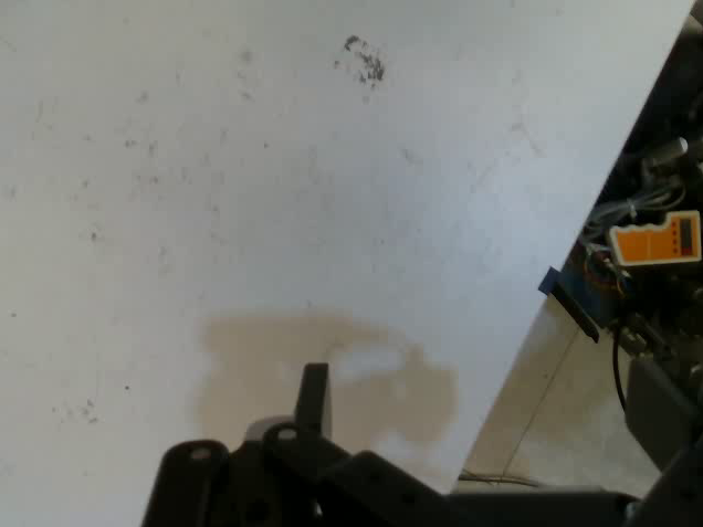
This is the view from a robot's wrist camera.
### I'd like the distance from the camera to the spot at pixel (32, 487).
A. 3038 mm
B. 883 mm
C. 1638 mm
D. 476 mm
D. 476 mm

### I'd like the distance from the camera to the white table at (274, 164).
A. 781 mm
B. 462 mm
B. 462 mm

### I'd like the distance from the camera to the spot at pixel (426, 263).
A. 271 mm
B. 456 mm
B. 456 mm

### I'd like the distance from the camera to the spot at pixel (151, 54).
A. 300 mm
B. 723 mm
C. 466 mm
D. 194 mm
C. 466 mm

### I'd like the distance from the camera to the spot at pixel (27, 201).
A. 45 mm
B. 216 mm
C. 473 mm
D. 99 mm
C. 473 mm

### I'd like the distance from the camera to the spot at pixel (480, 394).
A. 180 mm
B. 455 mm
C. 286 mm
B. 455 mm

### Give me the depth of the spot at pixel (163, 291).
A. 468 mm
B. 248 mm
A. 468 mm

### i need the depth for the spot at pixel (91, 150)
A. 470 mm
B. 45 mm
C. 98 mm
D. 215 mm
A. 470 mm

